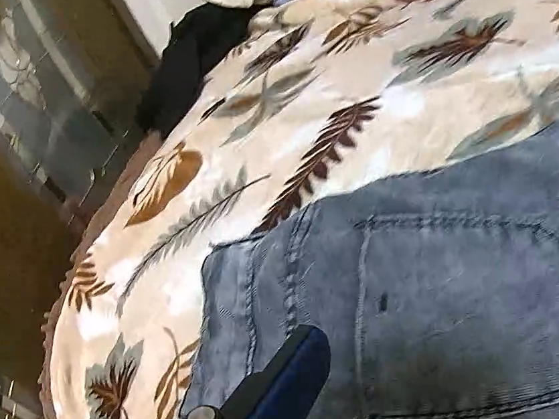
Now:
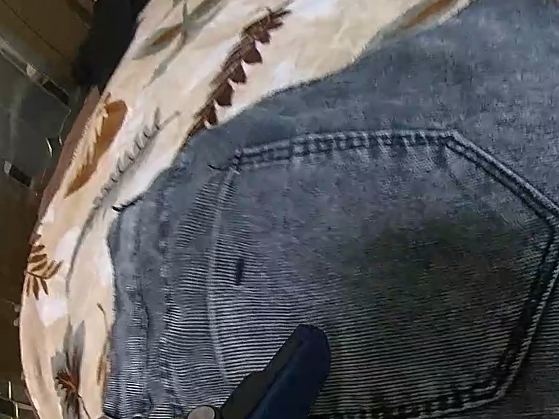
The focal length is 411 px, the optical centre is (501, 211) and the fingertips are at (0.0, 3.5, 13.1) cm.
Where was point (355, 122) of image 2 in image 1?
[471, 208]
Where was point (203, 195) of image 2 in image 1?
[339, 245]
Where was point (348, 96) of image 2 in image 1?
[460, 188]
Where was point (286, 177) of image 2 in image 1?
[417, 241]
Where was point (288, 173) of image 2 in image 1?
[419, 237]
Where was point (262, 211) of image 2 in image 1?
[398, 263]
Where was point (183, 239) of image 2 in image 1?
[316, 277]
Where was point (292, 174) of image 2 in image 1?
[423, 239]
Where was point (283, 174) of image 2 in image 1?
[415, 238]
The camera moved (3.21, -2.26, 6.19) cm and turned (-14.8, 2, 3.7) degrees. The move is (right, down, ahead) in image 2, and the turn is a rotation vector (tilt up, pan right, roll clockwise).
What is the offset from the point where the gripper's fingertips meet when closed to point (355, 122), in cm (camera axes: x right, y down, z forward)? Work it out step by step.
Same point in image 1: (471, 208)
Lens distortion: too large to triangulate
Depth: about 15.6 cm
Right of the camera: about -5.9 cm
Down from the camera: about -3.6 cm
Offset = (right, down, depth) - fingertips = (-5.9, -3.6, 15.6) - (0.0, 3.5, 13.1) = (-5.9, -7.1, 2.5) cm
Is that point where the fingertips would close? no
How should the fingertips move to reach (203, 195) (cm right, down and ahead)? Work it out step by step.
Same point in image 1: (339, 245)
Lens distortion: too large to triangulate
Depth: about 14.3 cm
Right of the camera: about -12.8 cm
Down from the camera: about -0.7 cm
Offset = (right, down, depth) - fingertips = (-12.8, -0.7, 14.3) - (0.0, 3.5, 13.1) = (-12.8, -4.2, 1.2) cm
Is that point where the fingertips would close? no
